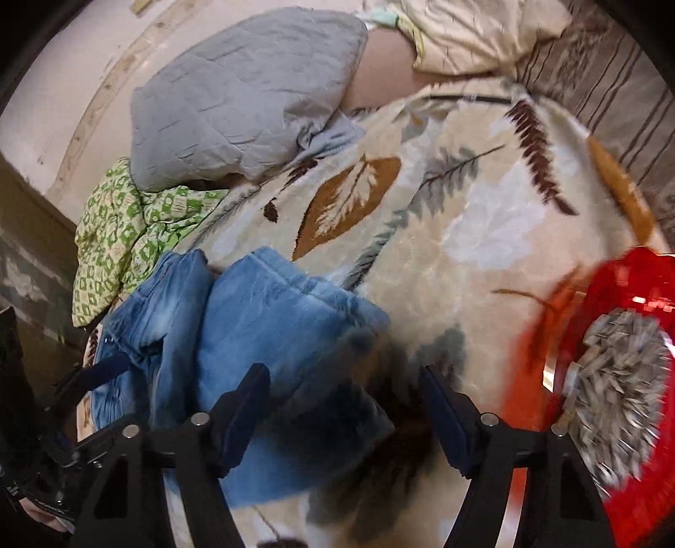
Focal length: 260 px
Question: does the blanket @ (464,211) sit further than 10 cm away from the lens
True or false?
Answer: True

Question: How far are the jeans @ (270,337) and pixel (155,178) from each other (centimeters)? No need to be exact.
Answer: 52 cm

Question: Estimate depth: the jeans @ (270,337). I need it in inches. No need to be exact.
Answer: 7 in

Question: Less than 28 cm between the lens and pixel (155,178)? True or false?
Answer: False

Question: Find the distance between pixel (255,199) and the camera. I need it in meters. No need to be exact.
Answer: 0.37 m

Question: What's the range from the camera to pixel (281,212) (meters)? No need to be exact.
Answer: 0.32 m

